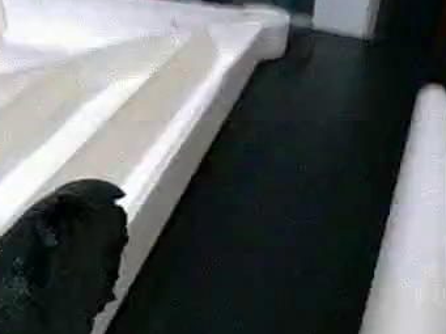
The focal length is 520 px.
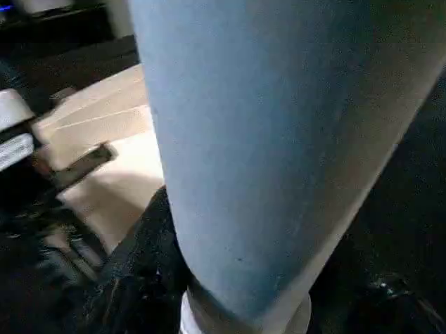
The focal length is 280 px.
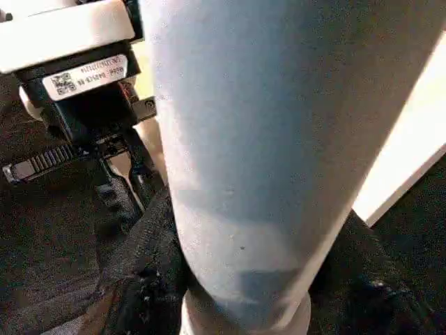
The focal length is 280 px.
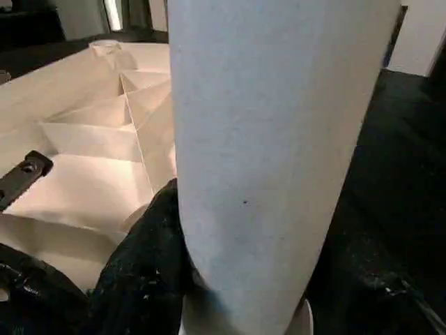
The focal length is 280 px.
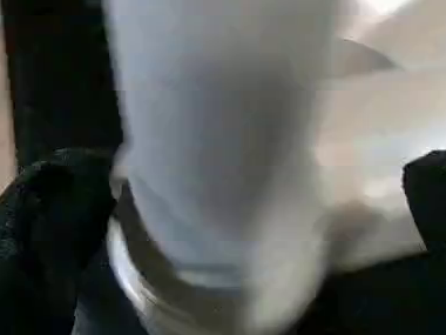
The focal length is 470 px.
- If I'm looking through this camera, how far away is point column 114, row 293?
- The depth of point column 114, row 293 is 14.5 cm.
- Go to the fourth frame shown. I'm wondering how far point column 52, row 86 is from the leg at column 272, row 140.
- distance from the leg at column 272, row 140 to point column 52, row 86 is roughly 39.1 cm
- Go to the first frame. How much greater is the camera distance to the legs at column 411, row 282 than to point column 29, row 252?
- The distance from the camera to the legs at column 411, row 282 exceeds that to point column 29, row 252 by 12.2 cm.
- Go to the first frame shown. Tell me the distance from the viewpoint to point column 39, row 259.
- The distance from the camera to point column 39, row 259 is 7.4 cm.
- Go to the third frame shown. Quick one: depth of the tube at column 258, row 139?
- Looking through the camera, the tube at column 258, row 139 is about 4.5 cm away.
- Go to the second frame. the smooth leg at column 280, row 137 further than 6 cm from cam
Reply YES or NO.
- NO
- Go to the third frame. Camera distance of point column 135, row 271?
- The range from the camera to point column 135, row 271 is 6.7 cm.
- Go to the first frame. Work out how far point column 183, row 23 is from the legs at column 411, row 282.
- Measured point to point, point column 183, row 23 and the legs at column 411, row 282 are 42.9 cm apart.
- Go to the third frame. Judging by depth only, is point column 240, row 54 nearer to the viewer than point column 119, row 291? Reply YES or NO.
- YES
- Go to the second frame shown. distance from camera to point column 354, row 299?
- The scene depth at point column 354, row 299 is 6.8 cm.
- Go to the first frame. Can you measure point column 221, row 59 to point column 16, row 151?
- distance from point column 221, row 59 to point column 16, row 151 is roughly 21.9 cm
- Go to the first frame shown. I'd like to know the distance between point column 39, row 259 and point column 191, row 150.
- The distance separating point column 39, row 259 and point column 191, row 150 is roughly 24.2 cm.
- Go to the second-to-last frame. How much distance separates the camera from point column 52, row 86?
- The estimated depth of point column 52, row 86 from the camera is 34.9 cm.
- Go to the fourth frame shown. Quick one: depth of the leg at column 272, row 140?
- The leg at column 272, row 140 lies at roughly 4.8 cm from the camera.
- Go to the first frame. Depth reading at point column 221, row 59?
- In camera coordinates, point column 221, row 59 has a depth of 47.4 cm.
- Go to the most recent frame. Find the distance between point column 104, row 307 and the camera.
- Point column 104, row 307 appears at a camera distance of 14.3 cm.
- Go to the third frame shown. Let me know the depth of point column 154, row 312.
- The range from the camera to point column 154, row 312 is 6.7 cm.
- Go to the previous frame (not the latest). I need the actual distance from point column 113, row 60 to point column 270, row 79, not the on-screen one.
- A straight line from point column 113, row 60 to point column 270, row 79 would be 46.2 cm long.
